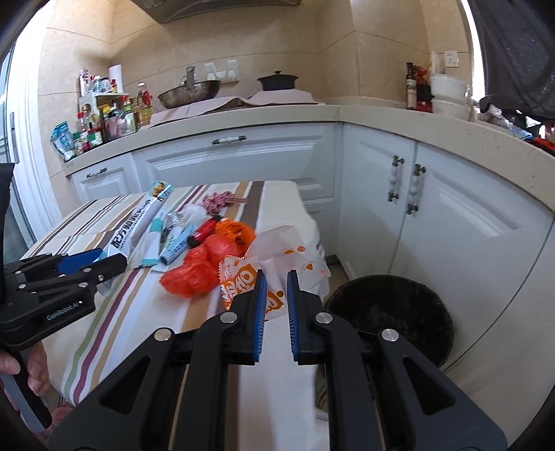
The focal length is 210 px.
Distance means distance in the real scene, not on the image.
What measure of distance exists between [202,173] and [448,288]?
2.694ft

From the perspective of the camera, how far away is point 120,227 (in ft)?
0.548

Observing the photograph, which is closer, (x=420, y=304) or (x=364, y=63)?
(x=420, y=304)

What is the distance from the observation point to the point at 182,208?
410 millimetres

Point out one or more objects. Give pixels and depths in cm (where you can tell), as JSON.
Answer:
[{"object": "red-white string", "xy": [222, 201]}, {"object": "black trash bin", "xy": [395, 312], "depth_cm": 42.0}, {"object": "red lighter", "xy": [205, 230]}]

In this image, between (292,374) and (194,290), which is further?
(194,290)

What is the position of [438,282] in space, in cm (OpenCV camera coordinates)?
(34.7, 12.7, 35.1)

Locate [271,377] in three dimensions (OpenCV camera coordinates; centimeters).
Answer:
(-0.5, 11.7, 13.2)

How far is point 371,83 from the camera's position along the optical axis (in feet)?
2.265

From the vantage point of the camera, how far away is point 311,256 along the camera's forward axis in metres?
0.137

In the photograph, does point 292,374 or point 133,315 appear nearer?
point 292,374

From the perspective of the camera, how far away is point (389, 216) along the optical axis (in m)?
0.534

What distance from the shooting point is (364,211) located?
0.684 m

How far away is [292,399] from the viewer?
0.379 ft

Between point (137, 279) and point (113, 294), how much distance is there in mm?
42

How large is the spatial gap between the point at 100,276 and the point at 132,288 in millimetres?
114

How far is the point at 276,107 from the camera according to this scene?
0.646m

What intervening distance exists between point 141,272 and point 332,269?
0.920m
